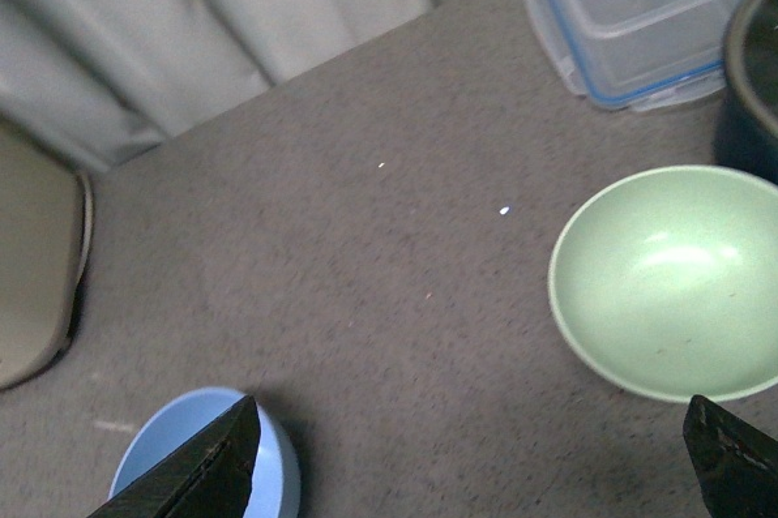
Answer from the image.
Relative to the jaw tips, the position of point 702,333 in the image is higher.
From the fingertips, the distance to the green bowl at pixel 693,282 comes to 25.7 cm.
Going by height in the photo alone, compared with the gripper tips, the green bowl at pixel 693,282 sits higher.
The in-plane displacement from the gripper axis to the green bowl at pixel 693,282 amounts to 15.3 cm to the right and 7.8 cm down.
